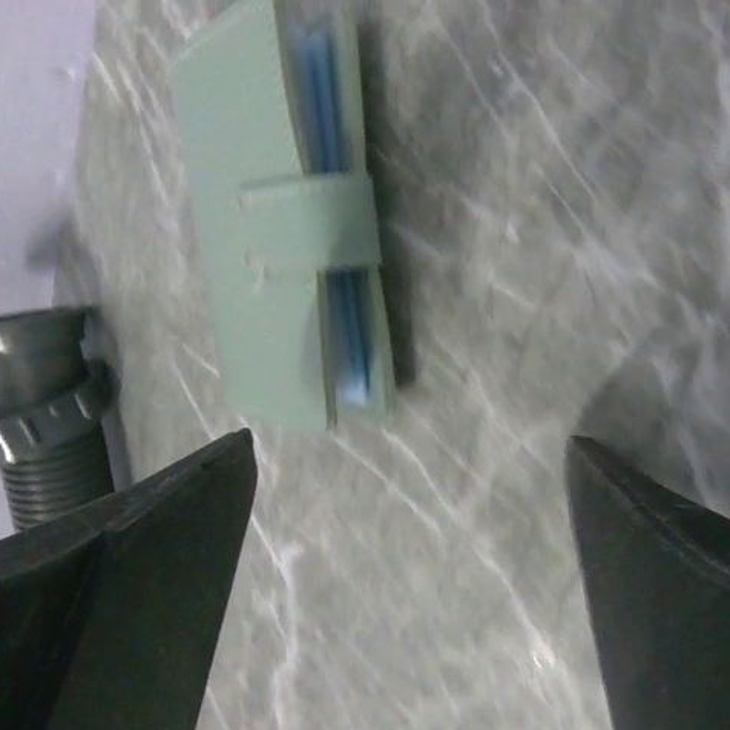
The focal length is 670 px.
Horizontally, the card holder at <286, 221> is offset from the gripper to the left.
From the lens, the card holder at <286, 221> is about 16.1 centimeters away.
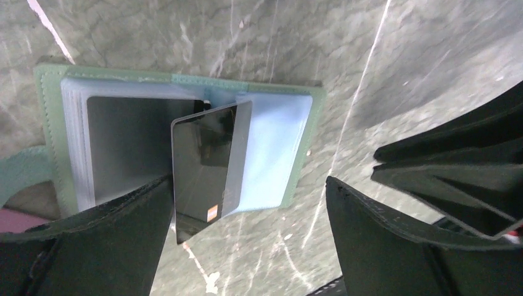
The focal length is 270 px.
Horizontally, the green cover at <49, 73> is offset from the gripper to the left.
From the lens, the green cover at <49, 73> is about 12.2 centimeters away.
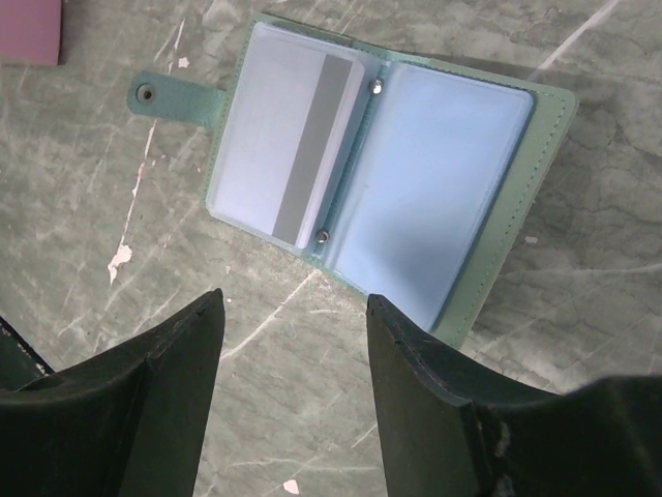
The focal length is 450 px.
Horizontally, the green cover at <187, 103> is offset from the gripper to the left.
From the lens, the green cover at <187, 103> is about 23.1 centimeters away.
